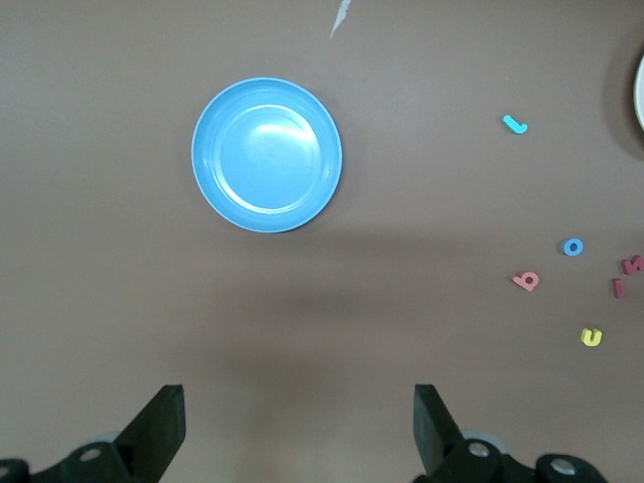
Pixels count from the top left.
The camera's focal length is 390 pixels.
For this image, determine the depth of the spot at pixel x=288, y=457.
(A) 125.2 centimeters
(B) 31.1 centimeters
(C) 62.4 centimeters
C
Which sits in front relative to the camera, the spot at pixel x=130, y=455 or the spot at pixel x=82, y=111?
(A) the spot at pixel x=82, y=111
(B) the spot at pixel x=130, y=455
B
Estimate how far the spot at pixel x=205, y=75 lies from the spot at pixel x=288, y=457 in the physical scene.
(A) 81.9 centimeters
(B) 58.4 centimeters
B
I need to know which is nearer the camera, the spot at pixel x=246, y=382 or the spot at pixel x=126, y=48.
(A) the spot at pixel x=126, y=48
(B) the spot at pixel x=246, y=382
A
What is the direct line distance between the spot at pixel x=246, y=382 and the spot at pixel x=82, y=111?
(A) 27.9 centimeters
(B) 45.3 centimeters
B
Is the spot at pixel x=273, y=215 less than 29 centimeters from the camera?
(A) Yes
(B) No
B
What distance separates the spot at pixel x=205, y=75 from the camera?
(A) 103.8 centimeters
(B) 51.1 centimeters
B
